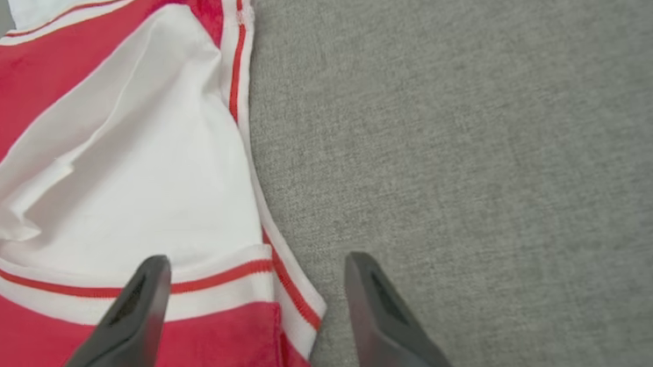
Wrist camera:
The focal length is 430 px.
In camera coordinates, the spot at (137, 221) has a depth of 15.5 cm.
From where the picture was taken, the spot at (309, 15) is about 19.3 cm away.
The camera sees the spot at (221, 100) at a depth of 17.1 cm.
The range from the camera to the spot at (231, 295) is 12.9 cm.
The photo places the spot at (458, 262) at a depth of 12.6 cm.
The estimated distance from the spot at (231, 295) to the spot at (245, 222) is 2.6 cm.
